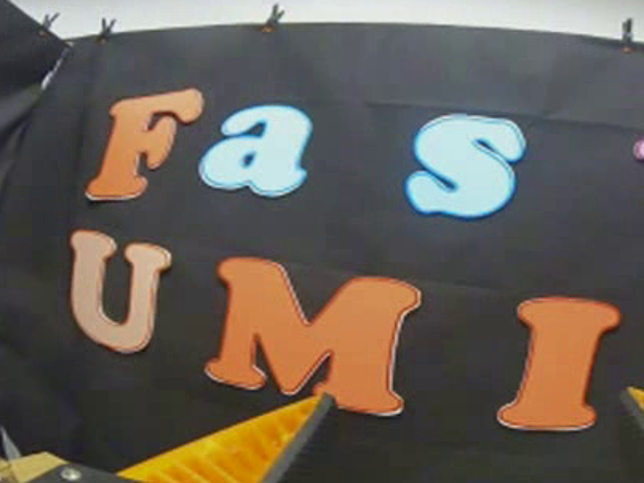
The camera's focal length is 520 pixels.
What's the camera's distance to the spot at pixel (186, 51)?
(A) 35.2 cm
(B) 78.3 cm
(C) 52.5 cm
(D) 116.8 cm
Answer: (D) 116.8 cm
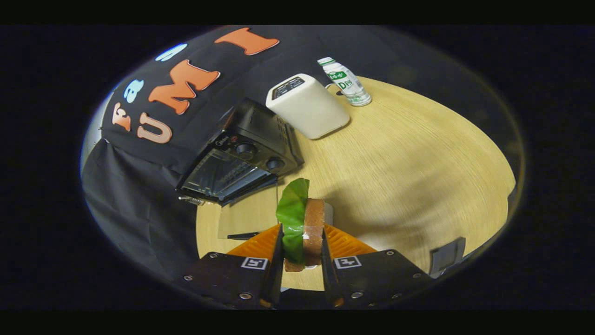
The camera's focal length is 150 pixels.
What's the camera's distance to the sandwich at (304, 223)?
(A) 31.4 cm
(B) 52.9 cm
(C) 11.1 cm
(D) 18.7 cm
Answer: (C) 11.1 cm
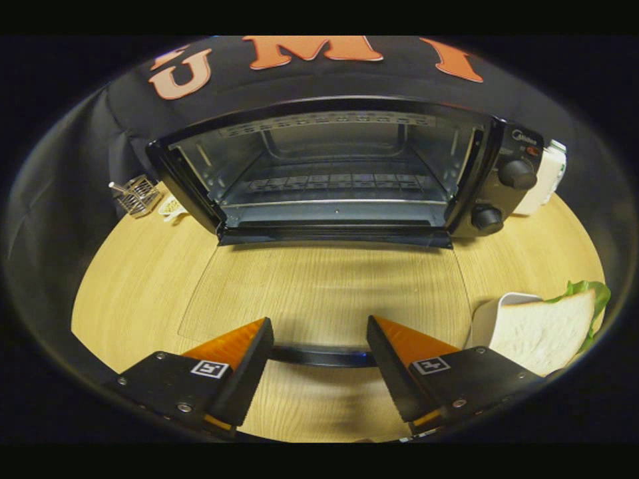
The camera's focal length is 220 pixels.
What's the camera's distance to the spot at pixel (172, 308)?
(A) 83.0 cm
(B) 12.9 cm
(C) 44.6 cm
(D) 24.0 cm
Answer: (D) 24.0 cm
